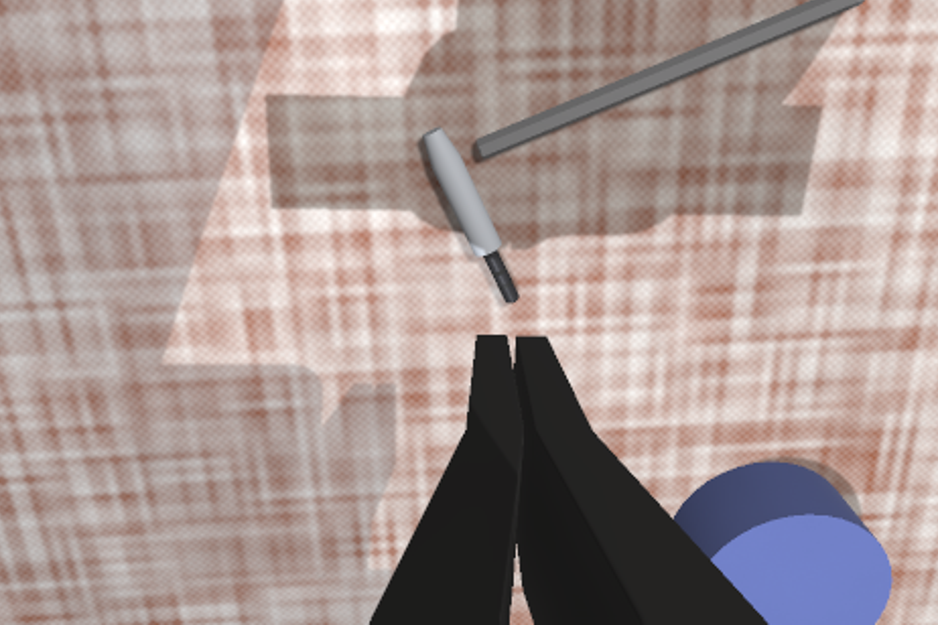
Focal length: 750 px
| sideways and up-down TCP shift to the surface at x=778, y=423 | 7.6 cm right, 5.0 cm down. |
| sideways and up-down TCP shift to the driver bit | 3.9 cm right, 3.7 cm up. |
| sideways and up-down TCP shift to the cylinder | 7.3 cm right, 7.1 cm down. |
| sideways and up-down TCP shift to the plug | 0.3 cm left, 0.9 cm up. |
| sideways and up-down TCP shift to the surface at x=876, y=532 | 10.8 cm right, 8.6 cm down. |
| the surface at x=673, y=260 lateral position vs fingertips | 4.4 cm right. |
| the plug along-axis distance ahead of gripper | 6.5 cm. |
